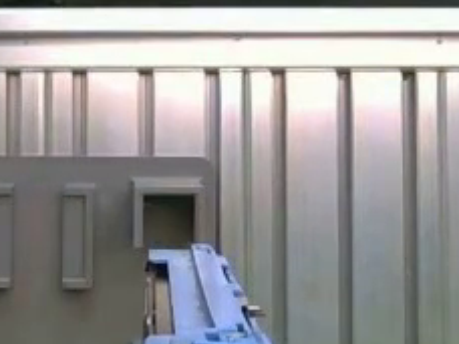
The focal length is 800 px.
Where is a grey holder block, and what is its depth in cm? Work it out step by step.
Position in the image: (81, 196)
Edges: (78, 184), (78, 288)
Size in pixels = 288 − 184 = 104 px
Real size ≈ 6.0 cm
Distance from the camera = focal length × real size ÷ size in pixels = 800 × 6.0 ÷ 104 = 46.2 cm
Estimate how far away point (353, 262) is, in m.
0.475
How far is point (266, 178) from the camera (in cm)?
47.7
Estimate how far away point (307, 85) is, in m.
0.480
